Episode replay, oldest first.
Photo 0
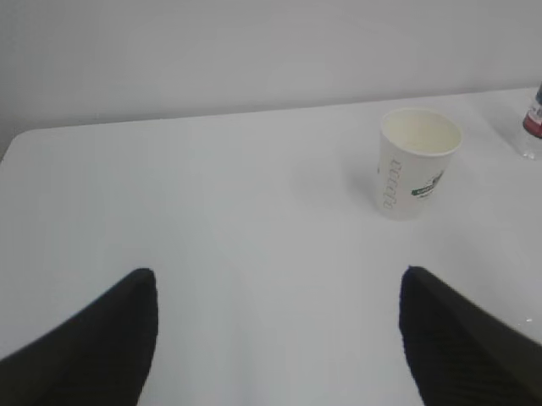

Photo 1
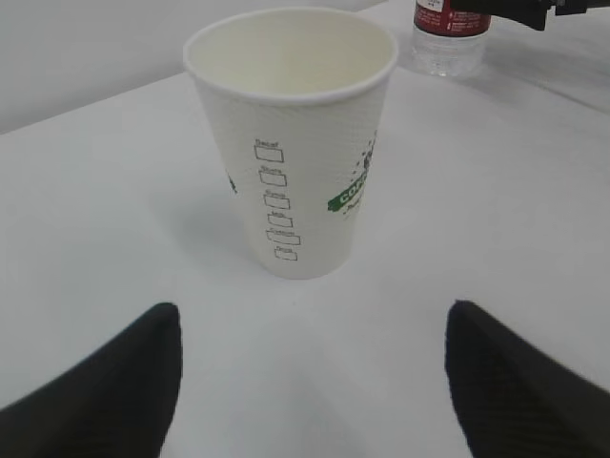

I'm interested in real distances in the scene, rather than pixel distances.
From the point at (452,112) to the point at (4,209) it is 329 mm.
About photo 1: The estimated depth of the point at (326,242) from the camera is 234 mm.
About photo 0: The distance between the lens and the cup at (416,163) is 439 mm.
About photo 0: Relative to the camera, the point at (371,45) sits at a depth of 665 mm.
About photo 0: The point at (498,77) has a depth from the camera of 747 mm.
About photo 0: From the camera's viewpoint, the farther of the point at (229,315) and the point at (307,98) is the point at (307,98).
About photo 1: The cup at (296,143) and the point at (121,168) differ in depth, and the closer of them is the cup at (296,143).
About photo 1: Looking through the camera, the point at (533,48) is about 459 mm away.
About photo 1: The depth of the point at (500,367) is 87 mm.
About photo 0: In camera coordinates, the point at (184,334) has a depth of 408 mm.
